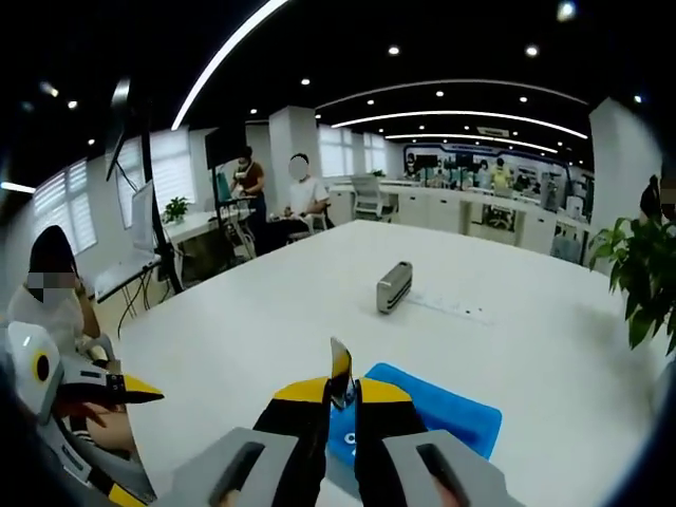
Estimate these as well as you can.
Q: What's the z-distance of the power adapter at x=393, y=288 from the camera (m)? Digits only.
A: 0.41
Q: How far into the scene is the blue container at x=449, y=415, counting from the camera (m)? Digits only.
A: 0.19
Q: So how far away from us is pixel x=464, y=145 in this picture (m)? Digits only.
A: 4.21
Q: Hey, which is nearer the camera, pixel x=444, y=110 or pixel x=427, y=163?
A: pixel x=444, y=110
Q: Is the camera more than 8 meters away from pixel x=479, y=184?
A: no
